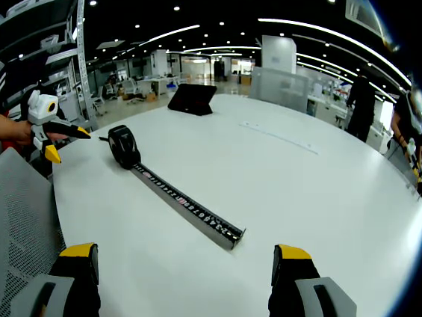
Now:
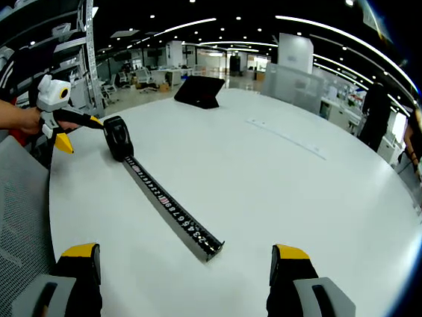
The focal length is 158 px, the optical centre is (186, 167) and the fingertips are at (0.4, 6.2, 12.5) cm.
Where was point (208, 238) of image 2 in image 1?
[230, 228]
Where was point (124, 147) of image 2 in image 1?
[131, 155]
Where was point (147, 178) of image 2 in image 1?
[160, 182]
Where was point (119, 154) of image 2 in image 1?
[126, 162]
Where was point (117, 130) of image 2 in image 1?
[125, 138]
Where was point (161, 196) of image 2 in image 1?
[178, 197]
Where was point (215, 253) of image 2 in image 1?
[238, 240]
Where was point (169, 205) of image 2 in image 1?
[188, 204]
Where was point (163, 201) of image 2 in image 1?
[181, 201]
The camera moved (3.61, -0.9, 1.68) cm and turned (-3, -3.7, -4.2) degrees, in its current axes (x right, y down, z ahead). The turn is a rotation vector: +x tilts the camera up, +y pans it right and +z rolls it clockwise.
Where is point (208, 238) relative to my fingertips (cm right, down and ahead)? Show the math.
Same point in image 1: (230, 228)
Lens distortion: small
Without the rotation = (230, 228) rotated by (3, 3.7, 4.2) degrees = (236, 223)
Shift in x = 236 - 208 = 28 px
Pixels from centre = 236 - 186 = 50 px
Depth = (focal length * move right - pixels from centre * move ahead) / shift = (158 * 3.61 - 50 * 1.68) / 28 = (570.38 - 84) / 28 = 486.38 / 28 = 17.4 cm
Right of the camera ≈ 2.7 cm
Down from the camera ≈ 8.5 cm
Offset = (right, down, depth) - fingertips = (2.7, 8.5, 17.4) - (0.4, 6.2, 12.5) = (2.3, 2.3, 4.9) cm
Would closing now pinch that exact spot? no
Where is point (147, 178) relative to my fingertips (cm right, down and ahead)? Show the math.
Same point in image 1: (160, 182)
Lens distortion: small
Without the rotation = (160, 182) rotated by (3, 3.7, 4.2) degrees = (170, 172)
Shift in x = 170 - 147 = 23 px
Pixels from centre = 170 - 186 = -16 px
Depth = (focal length * move right - pixels from centre * move ahead) / shift = (158 * 3.61 - (-16) * 1.68) / 23 = (570.38 - (-26.88)) / 23 = 597.26 / 23 = 26.0 cm
Right of the camera = (x - centre x) * depth / focal length = (147 - 186) * 26.0 / 158 = -6.4 cm
Down from the camera = (y - centre y) * depth / focal length = (178 - 167) * 26.0 / 158 = 1.8 cm
Offset = (right, down, depth) - fingertips = (-6.4, 1.8, 26.0) - (0.4, 6.2, 12.5) = (-6.8, -4.4, 13.5) cm
Would closing now pinch that exact spot? no
